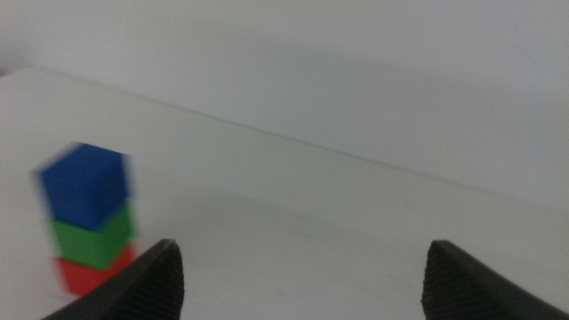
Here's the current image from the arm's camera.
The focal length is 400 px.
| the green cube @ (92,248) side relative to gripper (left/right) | left |
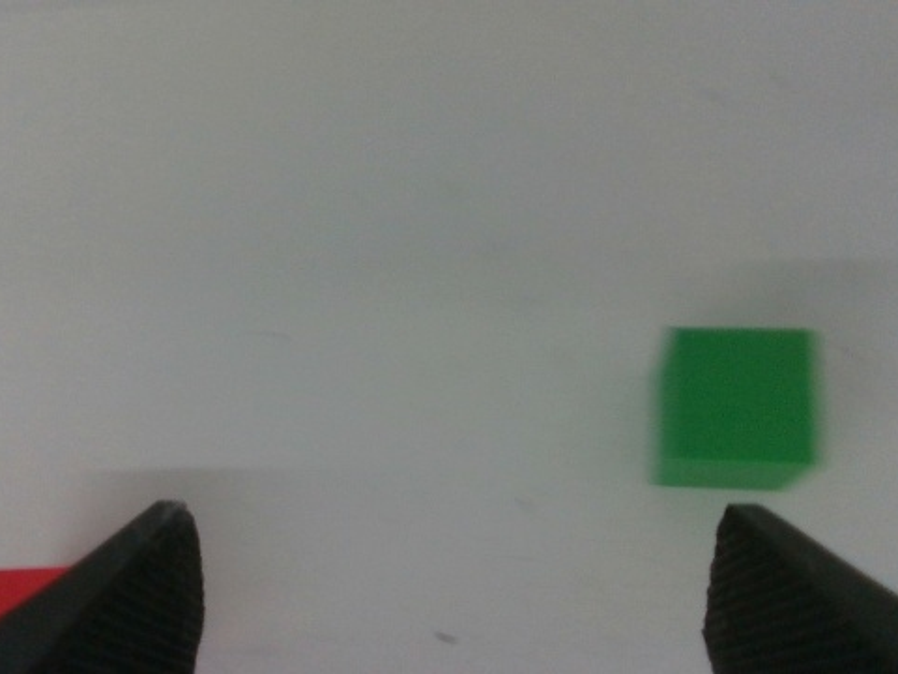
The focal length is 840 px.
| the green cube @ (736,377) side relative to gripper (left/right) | right |
